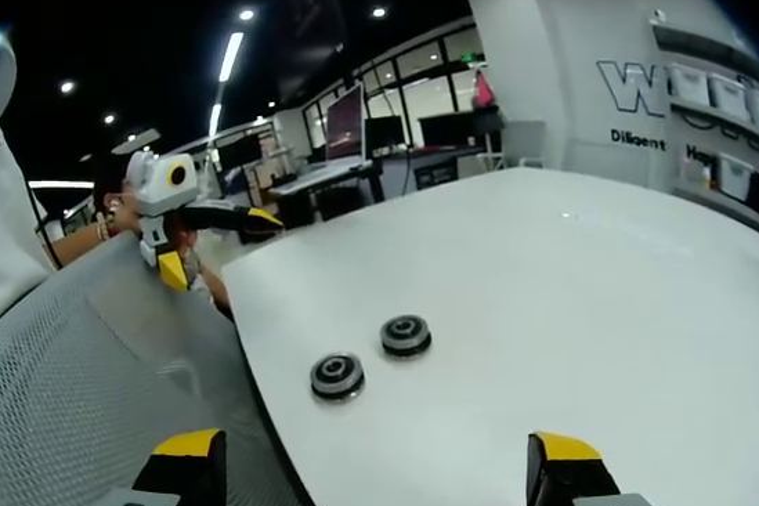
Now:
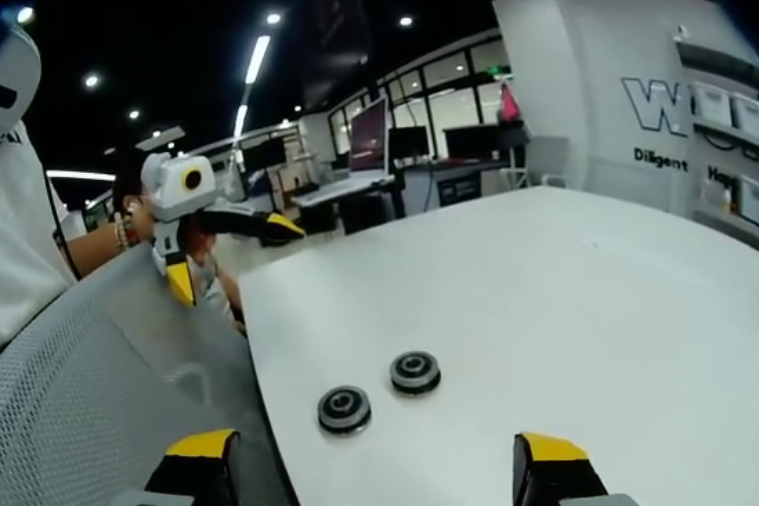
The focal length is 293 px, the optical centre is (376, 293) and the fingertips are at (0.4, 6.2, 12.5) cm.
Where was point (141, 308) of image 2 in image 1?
[129, 298]
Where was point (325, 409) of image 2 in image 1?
[318, 375]
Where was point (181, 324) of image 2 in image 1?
[172, 315]
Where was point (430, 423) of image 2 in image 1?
[424, 386]
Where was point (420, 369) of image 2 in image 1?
[411, 331]
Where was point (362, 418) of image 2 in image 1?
[355, 383]
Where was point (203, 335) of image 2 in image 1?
[195, 327]
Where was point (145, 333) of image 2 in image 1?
[134, 324]
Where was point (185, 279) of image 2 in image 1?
[178, 265]
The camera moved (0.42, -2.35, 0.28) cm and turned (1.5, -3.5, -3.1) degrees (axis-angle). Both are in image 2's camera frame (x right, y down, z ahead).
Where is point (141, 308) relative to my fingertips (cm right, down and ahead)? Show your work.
Same point in image 1: (129, 298)
Lens distortion: too large to triangulate
Depth: about 21.9 cm
Right of the camera: about -23.0 cm
Down from the camera: about 1.5 cm
Offset = (right, down, depth) - fingertips = (-23.0, 1.5, 21.9) - (0.4, 6.2, 12.5) = (-23.4, -4.7, 9.4) cm
Would closing now pinch that exact spot? no
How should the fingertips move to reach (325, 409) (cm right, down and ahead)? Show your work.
Same point in image 1: (318, 375)
Lens distortion: too large to triangulate
Depth: about 21.5 cm
Right of the camera: about -4.0 cm
Down from the camera: about 9.2 cm
Offset = (right, down, depth) - fingertips = (-4.0, 9.2, 21.5) - (0.4, 6.2, 12.5) = (-4.4, 3.0, 9.0) cm
Would closing now pinch that exact spot? no
